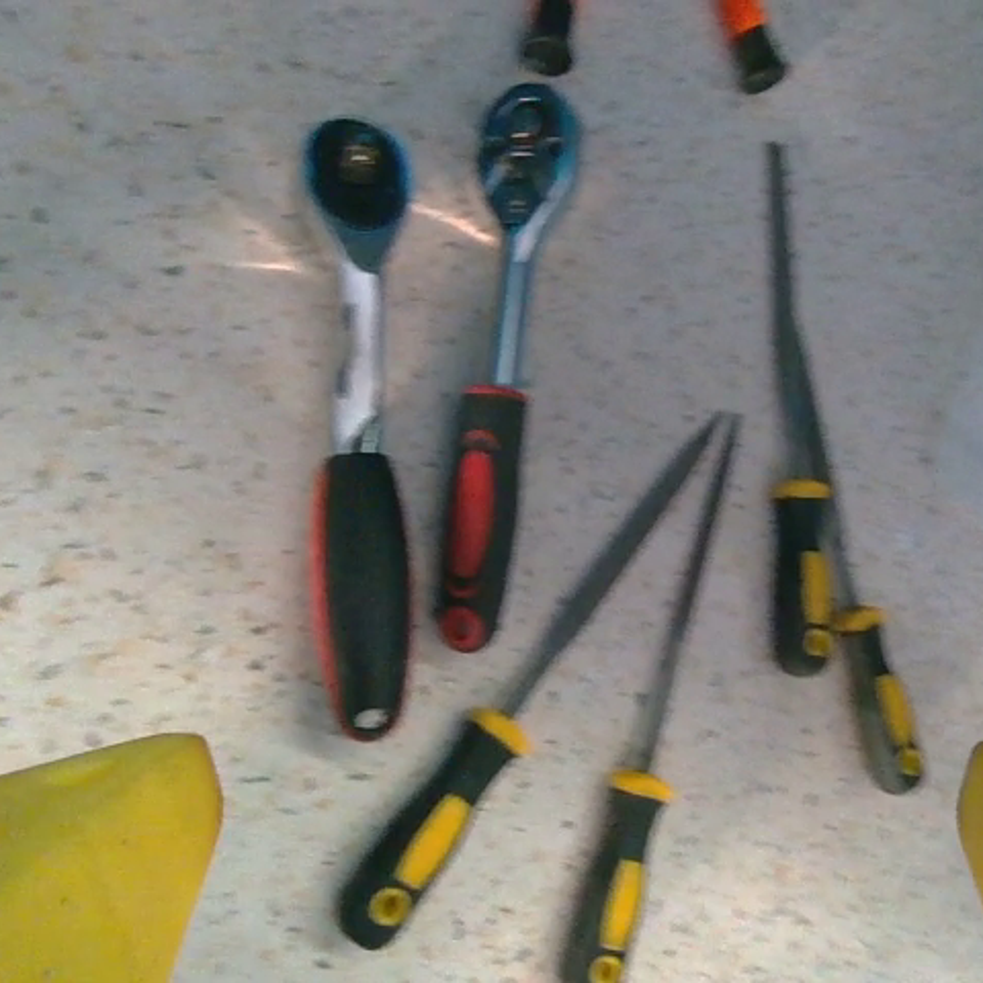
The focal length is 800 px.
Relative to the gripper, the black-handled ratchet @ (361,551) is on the left.
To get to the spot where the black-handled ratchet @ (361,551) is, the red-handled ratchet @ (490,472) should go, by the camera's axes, 0.03 m to the left, 0.02 m down and 0.01 m back.
